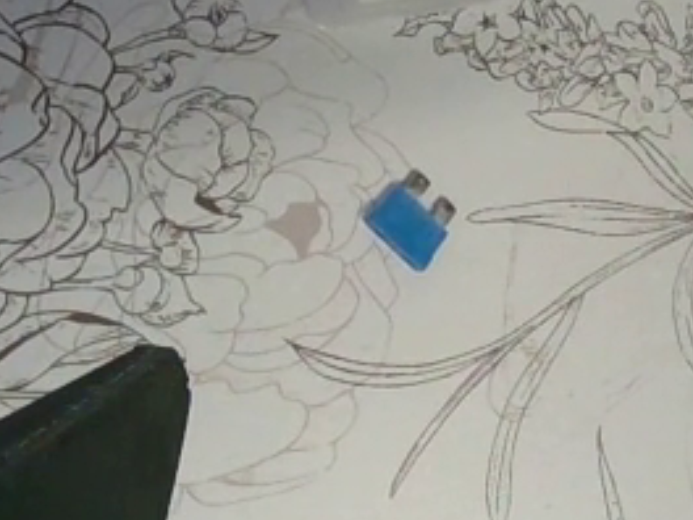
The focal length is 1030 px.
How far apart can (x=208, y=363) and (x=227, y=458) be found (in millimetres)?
23

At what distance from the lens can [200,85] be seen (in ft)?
0.775

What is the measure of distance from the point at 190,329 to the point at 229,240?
22 mm

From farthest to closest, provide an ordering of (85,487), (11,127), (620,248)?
(620,248)
(11,127)
(85,487)

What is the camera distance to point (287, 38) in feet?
0.795

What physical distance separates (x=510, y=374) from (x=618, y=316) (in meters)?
0.037

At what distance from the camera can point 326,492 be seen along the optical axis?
25.3cm

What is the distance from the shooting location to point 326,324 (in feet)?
0.823

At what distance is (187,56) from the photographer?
0.235 meters

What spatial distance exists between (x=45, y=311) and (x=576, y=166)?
0.138 meters

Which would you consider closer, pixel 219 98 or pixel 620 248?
pixel 219 98

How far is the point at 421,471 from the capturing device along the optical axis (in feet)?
0.862

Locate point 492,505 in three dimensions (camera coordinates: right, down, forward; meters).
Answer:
(0.039, 0.065, 0.271)

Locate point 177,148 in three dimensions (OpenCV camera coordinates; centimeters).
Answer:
(-3.7, -2.5, 23.5)

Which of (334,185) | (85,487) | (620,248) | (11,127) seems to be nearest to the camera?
(85,487)

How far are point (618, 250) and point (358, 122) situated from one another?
8.4cm

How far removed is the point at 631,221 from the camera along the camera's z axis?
281 mm

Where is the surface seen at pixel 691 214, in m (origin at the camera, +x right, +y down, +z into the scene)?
(0.100, -0.013, 0.289)

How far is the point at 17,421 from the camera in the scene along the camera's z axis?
0.117m

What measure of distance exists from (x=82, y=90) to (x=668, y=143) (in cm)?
15.8

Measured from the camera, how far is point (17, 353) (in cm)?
22.7

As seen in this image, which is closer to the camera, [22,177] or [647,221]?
[22,177]
